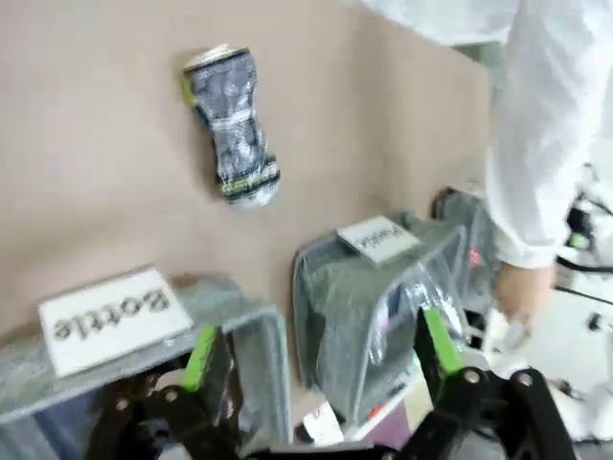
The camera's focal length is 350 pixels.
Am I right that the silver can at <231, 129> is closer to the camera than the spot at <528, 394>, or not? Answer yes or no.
no
